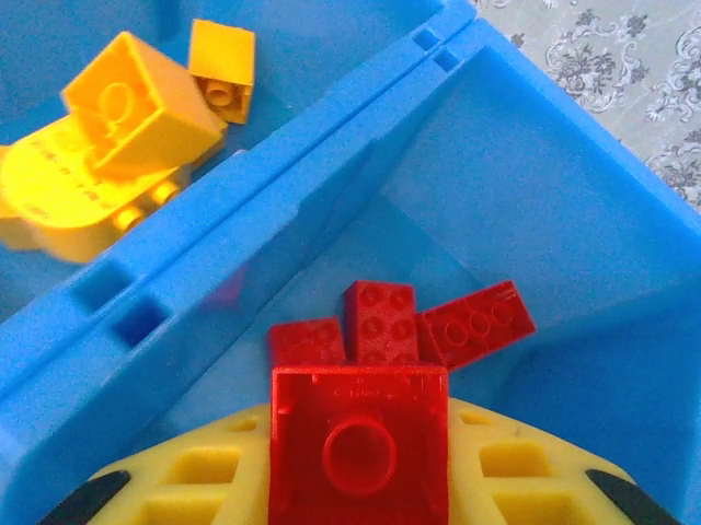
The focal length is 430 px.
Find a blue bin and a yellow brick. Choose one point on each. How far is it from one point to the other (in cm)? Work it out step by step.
Blue bin: pixel (471, 179), depth ≈ 21.4 cm
Yellow brick: pixel (222, 49), depth ≈ 22.1 cm
Difference across the image ≈ 14.5 cm
Depth difference = 22.1 - 21.4 = 0.7 cm
Distance = sqrt(difference across the image^2 + depth difference^2) = sqrt(14.5^2 + 0.7^2) = 14.5 cm
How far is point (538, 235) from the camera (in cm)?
21.1
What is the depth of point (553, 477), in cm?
6.1
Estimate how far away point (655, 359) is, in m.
0.16
